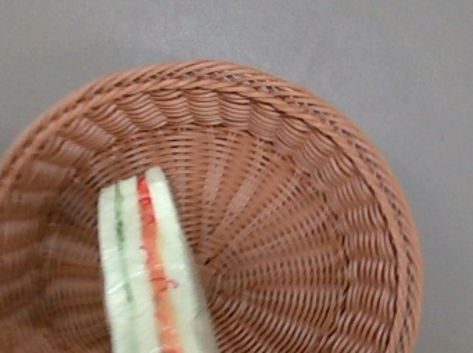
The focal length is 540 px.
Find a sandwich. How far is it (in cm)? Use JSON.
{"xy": [151, 295], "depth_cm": 30.0}
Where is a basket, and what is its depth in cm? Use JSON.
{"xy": [328, 165], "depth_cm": 34.7}
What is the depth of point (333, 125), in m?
0.32
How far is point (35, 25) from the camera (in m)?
0.37
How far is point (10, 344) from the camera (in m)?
0.37
